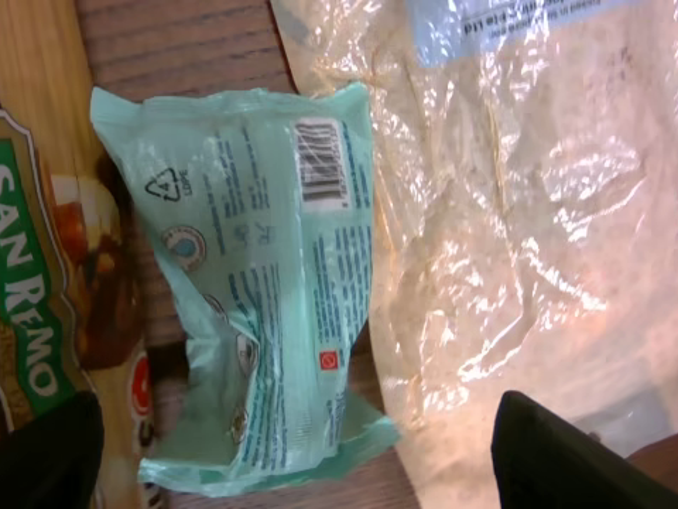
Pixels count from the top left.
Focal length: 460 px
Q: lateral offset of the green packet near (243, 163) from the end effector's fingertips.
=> 13 millimeters left
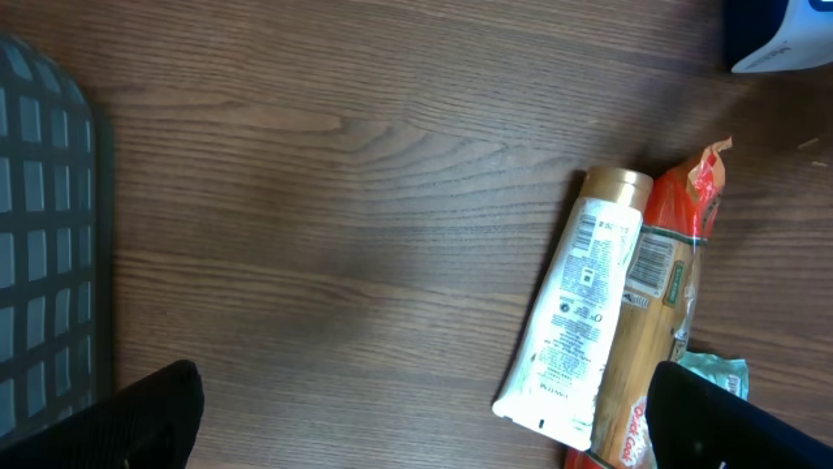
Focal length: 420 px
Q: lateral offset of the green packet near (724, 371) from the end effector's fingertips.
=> 261 millimeters right
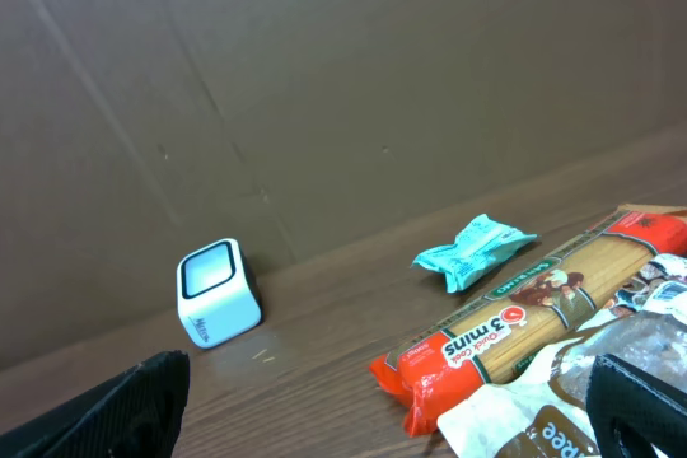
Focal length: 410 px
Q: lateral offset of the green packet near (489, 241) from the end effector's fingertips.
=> 112 millimeters right
